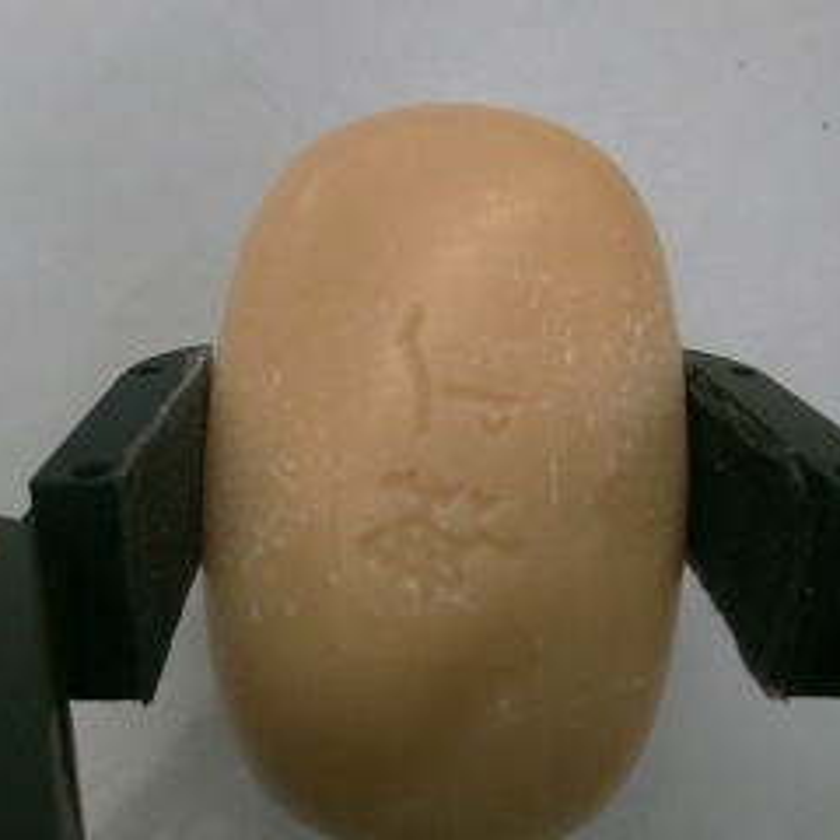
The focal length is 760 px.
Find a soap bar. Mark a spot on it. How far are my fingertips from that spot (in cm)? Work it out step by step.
Where the fingertips would meet: pixel (422, 387), depth ≈ 10.8 cm
Soap bar: pixel (446, 498), depth ≈ 8.1 cm
Forward = object depth - fingertip depth = 8.1 - 10.8 = -2.7 cm
Right of the fingertips ≈ 0.1 cm
Down from the fingertips ≈ 1.3 cm
Total distance = √(forward² + right² + down²) = √((-2.7)² + 0.1² + 1.3²) = 3.0 cm
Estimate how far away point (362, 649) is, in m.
0.08
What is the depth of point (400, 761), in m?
0.08
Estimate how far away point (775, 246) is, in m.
0.14
